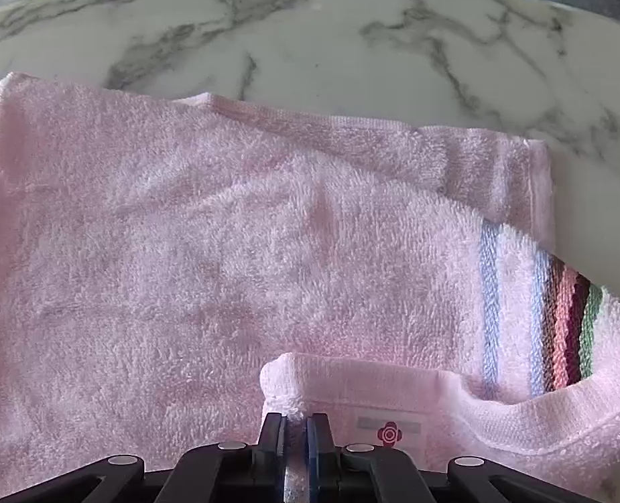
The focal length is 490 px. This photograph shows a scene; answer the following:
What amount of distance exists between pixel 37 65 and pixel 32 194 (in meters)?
0.095

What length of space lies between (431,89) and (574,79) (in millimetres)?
91

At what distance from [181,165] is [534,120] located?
0.582 ft

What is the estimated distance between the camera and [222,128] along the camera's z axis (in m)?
0.244

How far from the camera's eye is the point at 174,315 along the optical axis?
211 millimetres

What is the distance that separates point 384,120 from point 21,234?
0.599ft

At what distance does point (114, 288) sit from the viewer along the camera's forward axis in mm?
216

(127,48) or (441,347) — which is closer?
(441,347)

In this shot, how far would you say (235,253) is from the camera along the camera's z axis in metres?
0.221

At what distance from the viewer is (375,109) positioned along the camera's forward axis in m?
0.250

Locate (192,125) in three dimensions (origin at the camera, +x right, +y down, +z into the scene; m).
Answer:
(-0.056, -0.062, 0.245)

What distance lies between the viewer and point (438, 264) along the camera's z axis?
0.208 m

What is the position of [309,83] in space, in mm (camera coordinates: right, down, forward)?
(0, -85, 255)

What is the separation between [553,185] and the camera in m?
0.235

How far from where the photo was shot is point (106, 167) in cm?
23.8

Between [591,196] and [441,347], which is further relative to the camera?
[591,196]

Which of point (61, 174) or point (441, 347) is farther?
point (61, 174)

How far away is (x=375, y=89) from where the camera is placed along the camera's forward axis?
25.4 centimetres

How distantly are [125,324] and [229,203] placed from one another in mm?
69

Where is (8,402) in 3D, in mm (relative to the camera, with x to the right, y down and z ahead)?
(-134, 63, 197)

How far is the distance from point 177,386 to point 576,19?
0.316 metres
